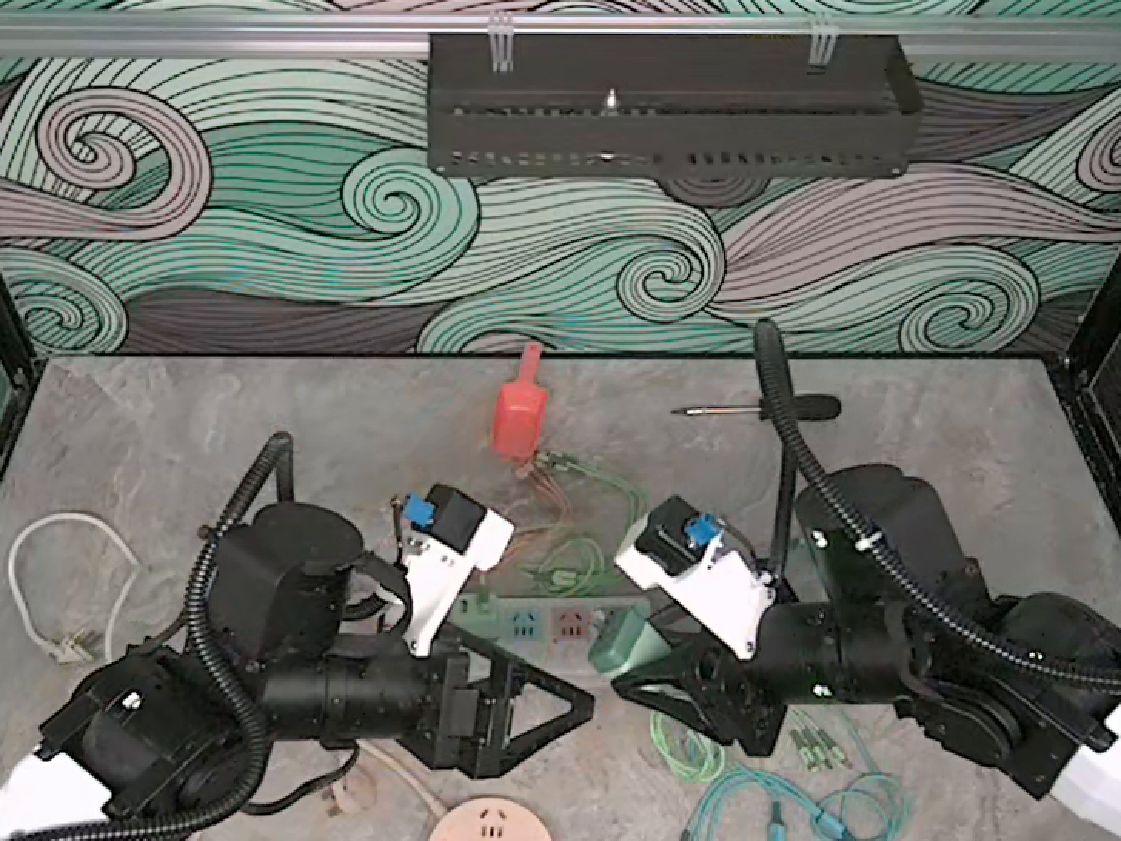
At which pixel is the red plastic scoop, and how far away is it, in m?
(524, 405), 1.180 m
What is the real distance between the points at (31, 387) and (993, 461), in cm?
102.8
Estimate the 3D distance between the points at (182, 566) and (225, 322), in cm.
30.2
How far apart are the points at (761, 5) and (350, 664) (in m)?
0.70
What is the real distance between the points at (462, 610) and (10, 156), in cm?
62.5
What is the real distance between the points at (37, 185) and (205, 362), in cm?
24.7
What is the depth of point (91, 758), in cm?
49.7
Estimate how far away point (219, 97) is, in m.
1.04
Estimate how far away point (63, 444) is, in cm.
116.1
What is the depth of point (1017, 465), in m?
1.16
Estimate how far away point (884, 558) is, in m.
0.53
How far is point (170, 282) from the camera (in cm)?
119.3
